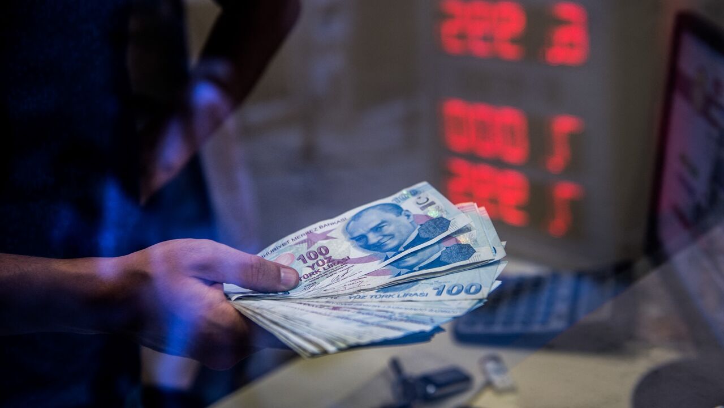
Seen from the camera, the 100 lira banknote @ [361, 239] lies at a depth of 543 millimetres.
